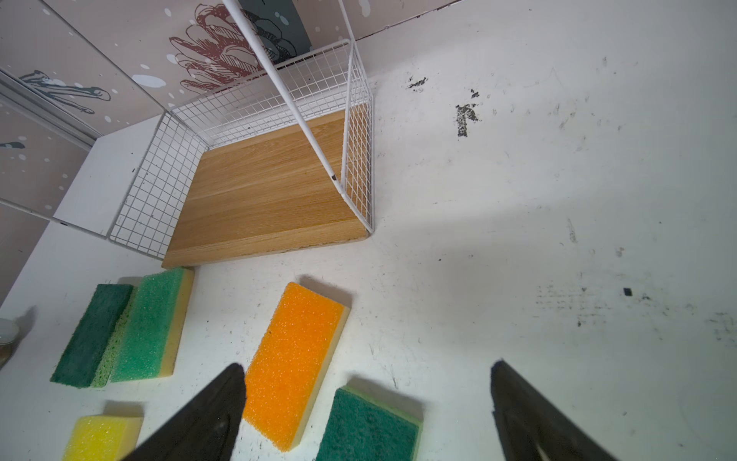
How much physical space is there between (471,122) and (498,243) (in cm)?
14.1

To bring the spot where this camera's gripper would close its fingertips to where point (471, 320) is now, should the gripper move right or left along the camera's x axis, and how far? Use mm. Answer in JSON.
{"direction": "right", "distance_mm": 89}

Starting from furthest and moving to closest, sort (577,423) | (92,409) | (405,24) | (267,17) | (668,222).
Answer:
(267,17), (405,24), (92,409), (668,222), (577,423)

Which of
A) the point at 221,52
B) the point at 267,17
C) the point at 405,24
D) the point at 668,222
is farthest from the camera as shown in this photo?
the point at 221,52

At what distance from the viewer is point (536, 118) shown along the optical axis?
0.275 meters

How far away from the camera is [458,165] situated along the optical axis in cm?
28.3

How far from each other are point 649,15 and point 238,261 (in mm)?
538

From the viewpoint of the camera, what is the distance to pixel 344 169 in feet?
0.747

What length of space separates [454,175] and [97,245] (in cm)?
59.5

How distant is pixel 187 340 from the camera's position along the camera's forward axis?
0.998 feet

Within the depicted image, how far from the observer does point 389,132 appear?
0.334 meters

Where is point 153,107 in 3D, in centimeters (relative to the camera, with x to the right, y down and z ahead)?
(-49.8, -25.9, 60.2)

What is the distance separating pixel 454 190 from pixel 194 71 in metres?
0.583

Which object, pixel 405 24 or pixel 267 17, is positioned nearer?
pixel 405 24

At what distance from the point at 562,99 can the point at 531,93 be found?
3.1 centimetres

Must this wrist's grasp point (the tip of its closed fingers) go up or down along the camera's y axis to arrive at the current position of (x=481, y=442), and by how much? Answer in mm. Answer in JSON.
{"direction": "down", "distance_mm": 96}

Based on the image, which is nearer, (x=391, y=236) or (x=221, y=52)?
(x=391, y=236)

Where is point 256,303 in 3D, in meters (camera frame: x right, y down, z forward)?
(-0.126, 0.082, 0.295)

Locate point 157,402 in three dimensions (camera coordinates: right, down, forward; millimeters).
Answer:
(-231, 181, 284)

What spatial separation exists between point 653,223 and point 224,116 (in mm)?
600

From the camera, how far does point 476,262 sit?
0.776ft

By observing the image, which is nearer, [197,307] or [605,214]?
[605,214]

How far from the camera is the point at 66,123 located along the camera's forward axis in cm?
61.8

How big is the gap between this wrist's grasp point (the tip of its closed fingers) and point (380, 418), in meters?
0.134

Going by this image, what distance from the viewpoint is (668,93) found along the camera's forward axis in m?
0.242

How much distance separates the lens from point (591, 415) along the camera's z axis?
0.174m

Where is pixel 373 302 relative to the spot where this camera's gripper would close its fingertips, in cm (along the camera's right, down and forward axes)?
(0.7, 2.0, 15.9)
